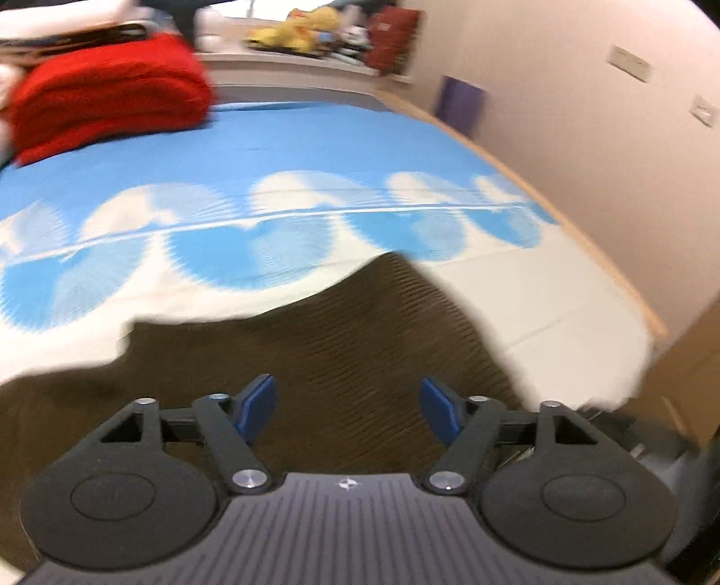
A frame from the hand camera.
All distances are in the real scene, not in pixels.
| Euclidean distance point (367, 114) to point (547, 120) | 29.0 inches |
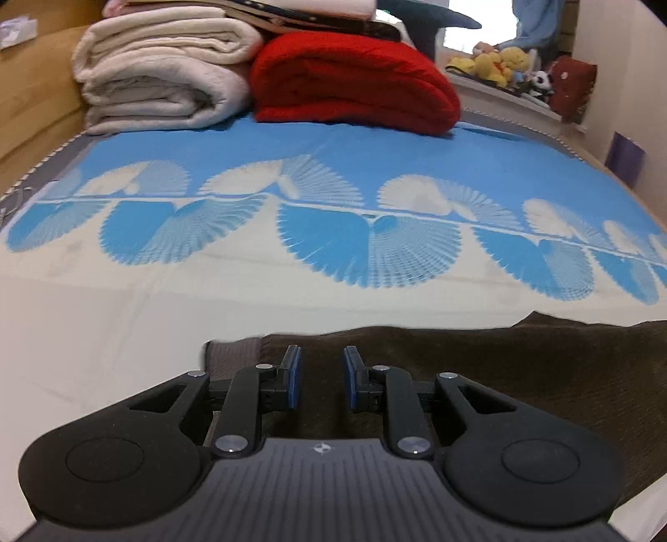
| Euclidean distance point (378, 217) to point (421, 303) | 6.7 inches |
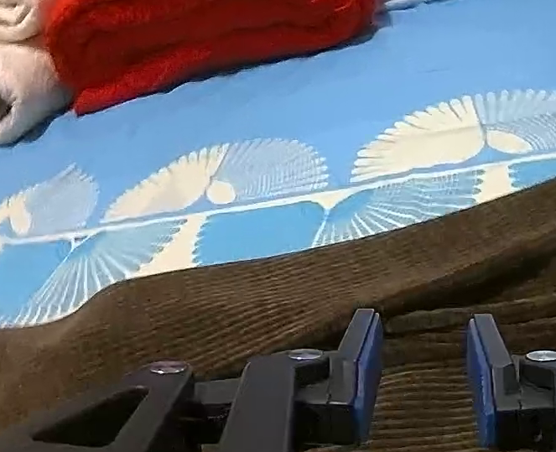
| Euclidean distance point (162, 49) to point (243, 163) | 16.7 inches |
